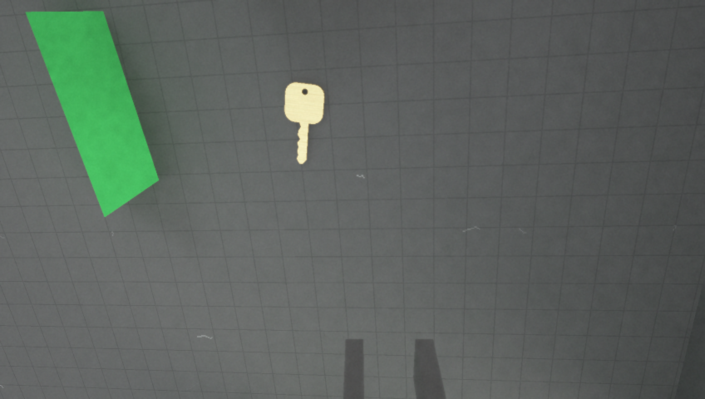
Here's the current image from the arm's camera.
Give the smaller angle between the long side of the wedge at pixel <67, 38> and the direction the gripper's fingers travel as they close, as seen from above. About 81 degrees.
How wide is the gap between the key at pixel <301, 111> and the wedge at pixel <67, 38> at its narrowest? About 10.0 centimetres.
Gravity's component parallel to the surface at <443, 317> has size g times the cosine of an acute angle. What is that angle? About 90 degrees.
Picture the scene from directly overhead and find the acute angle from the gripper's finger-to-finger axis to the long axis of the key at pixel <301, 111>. About 84 degrees.
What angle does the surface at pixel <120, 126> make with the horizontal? About 90 degrees.
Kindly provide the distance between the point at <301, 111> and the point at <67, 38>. About 13.3 centimetres.
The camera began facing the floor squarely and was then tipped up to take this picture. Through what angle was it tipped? About 23 degrees.
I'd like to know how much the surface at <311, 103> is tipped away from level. About 0 degrees.
